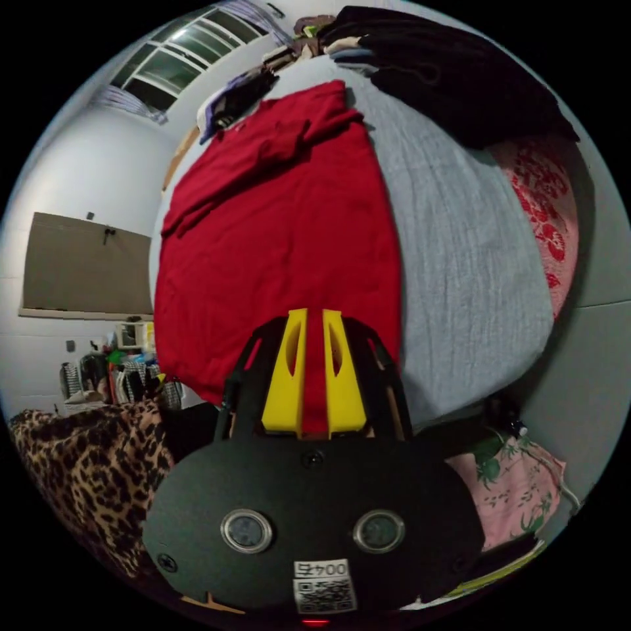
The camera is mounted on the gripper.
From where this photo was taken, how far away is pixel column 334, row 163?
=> It's about 183 millimetres away.
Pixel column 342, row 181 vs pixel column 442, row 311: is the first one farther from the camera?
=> yes
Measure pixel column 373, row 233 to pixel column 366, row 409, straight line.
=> That's roughly 161 millimetres.
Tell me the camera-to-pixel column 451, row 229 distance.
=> Approximately 139 millimetres.
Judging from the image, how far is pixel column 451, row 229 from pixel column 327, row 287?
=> About 143 millimetres, straight-line.
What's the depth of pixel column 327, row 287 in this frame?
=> Its depth is about 185 millimetres.
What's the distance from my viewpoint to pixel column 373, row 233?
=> Estimated at 164 millimetres.
